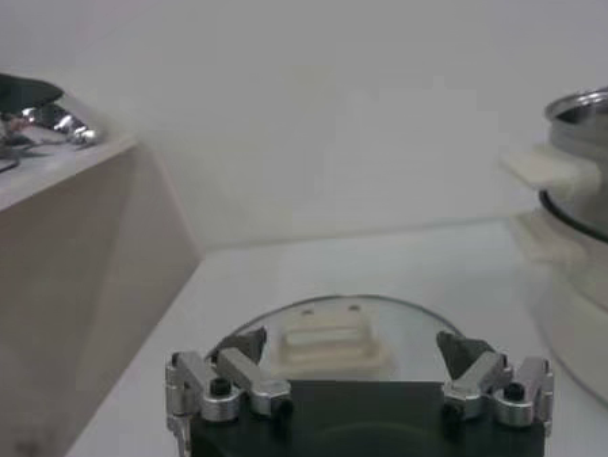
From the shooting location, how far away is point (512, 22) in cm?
57.4

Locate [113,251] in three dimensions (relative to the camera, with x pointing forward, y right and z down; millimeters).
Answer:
(797, -329, 40)

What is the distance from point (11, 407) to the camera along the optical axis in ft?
3.220

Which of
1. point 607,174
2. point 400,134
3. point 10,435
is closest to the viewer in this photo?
point 607,174

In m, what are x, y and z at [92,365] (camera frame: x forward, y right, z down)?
(0.905, -0.414, 0.269)

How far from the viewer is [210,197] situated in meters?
0.733

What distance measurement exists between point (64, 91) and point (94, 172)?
13.7 cm

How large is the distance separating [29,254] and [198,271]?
34.9cm

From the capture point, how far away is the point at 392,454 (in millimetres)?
126

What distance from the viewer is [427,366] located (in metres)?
0.420

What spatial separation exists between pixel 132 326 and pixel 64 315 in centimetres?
13.0

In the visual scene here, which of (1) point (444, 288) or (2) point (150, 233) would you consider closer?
(1) point (444, 288)

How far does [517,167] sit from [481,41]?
0.348m

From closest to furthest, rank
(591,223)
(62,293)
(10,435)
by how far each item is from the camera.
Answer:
(591,223)
(62,293)
(10,435)

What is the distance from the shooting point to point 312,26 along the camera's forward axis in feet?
2.017

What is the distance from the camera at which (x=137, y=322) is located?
850 millimetres

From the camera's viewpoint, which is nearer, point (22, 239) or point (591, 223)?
point (591, 223)

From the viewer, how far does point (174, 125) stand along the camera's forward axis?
2.285 feet

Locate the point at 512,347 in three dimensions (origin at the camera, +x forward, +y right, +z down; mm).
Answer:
(420, 205, 117)

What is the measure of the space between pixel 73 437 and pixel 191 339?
0.667 meters

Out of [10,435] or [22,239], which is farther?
[10,435]

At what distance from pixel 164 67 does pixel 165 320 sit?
0.363 m

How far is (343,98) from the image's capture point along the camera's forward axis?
64.4cm
